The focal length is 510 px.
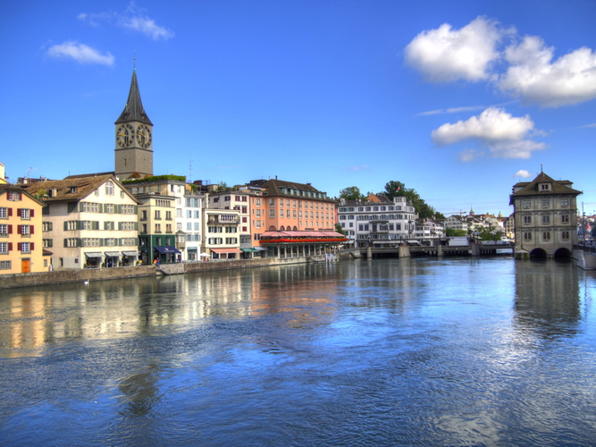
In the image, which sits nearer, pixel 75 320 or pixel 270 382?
pixel 270 382

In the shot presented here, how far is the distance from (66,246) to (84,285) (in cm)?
987

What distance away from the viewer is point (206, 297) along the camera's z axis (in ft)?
141

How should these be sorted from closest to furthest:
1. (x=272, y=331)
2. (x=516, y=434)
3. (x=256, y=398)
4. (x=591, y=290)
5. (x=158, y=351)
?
(x=516, y=434) < (x=256, y=398) < (x=158, y=351) < (x=272, y=331) < (x=591, y=290)

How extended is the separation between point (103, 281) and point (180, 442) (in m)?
46.8

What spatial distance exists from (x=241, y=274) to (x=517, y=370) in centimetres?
5149

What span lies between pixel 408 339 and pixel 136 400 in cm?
1321

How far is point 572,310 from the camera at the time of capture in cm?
3259

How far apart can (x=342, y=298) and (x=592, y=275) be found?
31.8 meters

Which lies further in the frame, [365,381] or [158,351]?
[158,351]

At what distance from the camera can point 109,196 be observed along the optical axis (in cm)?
6409

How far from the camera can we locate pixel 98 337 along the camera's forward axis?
2634 cm

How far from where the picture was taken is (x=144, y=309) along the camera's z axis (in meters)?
35.7

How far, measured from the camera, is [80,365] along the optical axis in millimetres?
21087

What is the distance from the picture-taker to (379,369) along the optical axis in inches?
773

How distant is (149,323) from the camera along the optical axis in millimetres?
30352

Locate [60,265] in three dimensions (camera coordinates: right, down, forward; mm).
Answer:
(-28038, 4911, 61100)

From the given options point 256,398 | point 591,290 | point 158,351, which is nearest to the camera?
point 256,398

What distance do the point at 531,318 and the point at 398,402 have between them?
17.2m

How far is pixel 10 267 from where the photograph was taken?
51.3 metres

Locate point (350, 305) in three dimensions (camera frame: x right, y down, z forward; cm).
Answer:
(379, 587, 3682)

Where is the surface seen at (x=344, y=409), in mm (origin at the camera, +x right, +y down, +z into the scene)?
(1438, 5759, 15853)

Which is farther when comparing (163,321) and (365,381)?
(163,321)
